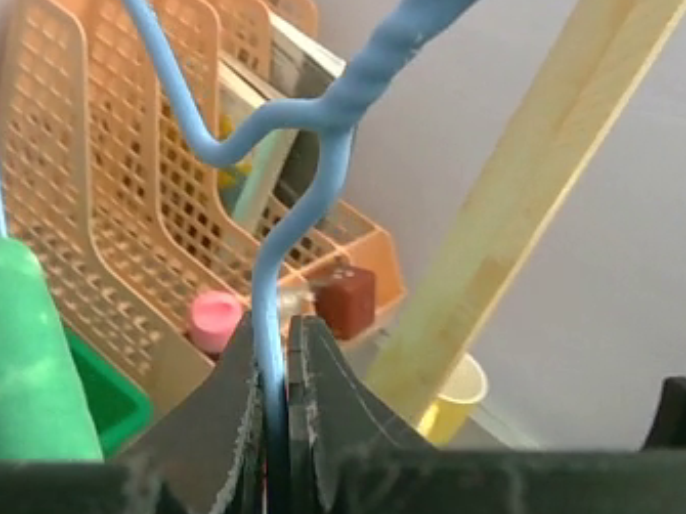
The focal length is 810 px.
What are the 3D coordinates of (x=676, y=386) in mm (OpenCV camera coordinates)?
(156, 60, 384)

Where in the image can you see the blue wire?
[332,130]

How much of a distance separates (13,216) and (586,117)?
650 millimetres

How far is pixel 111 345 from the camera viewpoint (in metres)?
0.713

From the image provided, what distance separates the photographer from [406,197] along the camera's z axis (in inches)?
36.13

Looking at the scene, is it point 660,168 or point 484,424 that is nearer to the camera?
point 660,168

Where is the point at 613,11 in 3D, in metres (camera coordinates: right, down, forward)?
(0.070, -0.064, 0.211)

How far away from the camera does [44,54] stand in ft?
2.145

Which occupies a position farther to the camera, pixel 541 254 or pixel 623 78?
pixel 541 254

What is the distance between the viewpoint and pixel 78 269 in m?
0.709

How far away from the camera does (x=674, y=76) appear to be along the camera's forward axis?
2.399 feet

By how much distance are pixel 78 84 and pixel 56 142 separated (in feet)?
0.220

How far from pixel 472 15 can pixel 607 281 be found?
301mm

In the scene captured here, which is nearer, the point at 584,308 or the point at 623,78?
the point at 623,78

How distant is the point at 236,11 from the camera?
82.5cm

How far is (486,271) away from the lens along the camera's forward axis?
9.90 inches

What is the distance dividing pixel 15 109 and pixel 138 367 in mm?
253

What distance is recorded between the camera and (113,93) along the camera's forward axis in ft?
2.394
